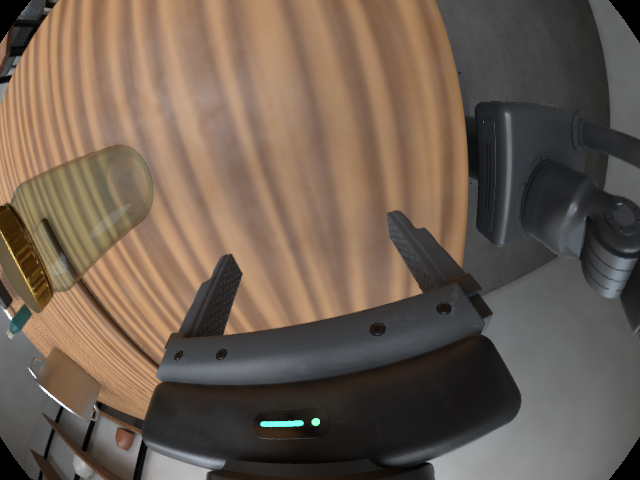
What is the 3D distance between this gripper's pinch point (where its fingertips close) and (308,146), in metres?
0.079

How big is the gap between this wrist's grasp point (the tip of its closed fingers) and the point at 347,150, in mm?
83

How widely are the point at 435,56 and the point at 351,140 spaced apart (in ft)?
0.366

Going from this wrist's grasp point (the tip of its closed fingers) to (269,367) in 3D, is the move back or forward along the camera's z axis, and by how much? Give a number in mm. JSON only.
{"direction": "back", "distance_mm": 98}

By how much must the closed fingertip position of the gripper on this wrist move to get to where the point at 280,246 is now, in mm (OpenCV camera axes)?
(-30, 2, 59)

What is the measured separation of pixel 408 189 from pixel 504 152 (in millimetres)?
225

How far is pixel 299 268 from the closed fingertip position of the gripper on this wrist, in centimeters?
7.8

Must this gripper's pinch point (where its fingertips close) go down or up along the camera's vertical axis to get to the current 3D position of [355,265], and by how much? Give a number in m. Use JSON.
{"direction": "down", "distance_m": 0.022}

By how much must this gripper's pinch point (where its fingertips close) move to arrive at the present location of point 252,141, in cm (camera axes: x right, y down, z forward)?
(-4.7, -8.2, 0.9)

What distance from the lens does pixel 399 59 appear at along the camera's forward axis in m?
0.133

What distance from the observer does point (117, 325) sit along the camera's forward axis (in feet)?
0.909

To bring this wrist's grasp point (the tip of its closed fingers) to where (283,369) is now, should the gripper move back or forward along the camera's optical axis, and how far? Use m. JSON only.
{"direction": "back", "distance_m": 0.099}

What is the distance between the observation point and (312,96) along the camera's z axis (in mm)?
149

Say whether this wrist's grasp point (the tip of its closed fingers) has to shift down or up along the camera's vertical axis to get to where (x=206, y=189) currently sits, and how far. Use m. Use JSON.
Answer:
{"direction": "up", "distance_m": 0.048}

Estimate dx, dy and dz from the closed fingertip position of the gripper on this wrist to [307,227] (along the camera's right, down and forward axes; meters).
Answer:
(-0.004, -0.015, 0.050)

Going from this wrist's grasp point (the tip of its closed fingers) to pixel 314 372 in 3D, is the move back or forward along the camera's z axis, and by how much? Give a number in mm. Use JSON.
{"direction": "back", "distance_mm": 102}

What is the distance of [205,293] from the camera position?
11.7cm

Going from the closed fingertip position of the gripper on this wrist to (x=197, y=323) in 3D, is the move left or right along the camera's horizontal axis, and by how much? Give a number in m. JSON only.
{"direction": "left", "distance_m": 0.055}

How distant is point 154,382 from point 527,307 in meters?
2.374

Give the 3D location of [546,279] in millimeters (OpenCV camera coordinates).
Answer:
(2208, 385, 1391)
